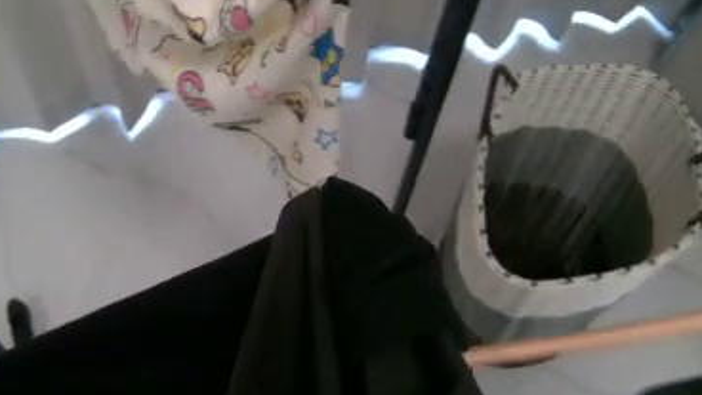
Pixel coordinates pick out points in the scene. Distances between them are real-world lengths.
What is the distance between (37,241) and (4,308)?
0.541 feet

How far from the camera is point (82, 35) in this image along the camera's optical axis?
134.3cm

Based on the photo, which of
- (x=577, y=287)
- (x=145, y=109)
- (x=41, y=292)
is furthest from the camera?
(x=145, y=109)

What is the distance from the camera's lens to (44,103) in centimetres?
146.9

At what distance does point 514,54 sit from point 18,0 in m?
1.303

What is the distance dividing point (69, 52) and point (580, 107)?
1.105 meters

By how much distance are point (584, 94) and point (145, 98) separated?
100.0 cm

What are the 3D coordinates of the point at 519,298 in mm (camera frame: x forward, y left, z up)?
(932, -242, -148)

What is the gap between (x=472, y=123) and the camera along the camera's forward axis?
1678 mm

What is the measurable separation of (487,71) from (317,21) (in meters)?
1.349

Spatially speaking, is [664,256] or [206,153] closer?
[664,256]

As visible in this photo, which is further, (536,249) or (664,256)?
(536,249)

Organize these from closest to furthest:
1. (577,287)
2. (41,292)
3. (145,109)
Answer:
(577,287), (41,292), (145,109)

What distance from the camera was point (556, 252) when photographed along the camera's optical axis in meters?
1.434

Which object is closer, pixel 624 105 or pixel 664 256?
pixel 664 256

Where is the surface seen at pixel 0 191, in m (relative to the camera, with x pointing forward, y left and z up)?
(1.349, 0.805, 0.014)

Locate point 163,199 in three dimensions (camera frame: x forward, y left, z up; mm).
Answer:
(1406, 435, -5)

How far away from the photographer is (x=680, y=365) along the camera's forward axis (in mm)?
1354

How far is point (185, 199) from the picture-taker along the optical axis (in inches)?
55.74

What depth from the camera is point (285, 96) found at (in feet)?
2.026

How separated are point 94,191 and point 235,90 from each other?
928 mm

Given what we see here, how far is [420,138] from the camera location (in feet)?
3.299

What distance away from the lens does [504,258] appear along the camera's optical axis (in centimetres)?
146.7
